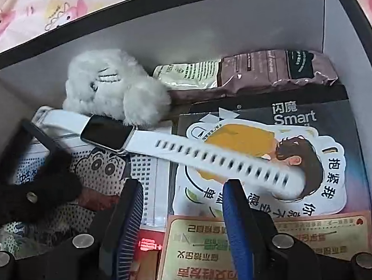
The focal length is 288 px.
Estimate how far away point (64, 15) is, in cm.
34.1
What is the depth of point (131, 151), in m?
0.18
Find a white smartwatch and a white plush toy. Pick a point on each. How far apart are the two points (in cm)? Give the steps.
White smartwatch: pixel (186, 152), depth ≈ 16.2 cm
White plush toy: pixel (111, 92), depth ≈ 17.8 cm
Difference across the image ≈ 5.9 cm
Depth difference = 17.8 - 16.2 = 1.6 cm
Total distance = sqrt(difference across the image^2 + depth difference^2) = sqrt(5.9^2 + 1.6^2) = 6.1 cm
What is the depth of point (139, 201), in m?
0.11
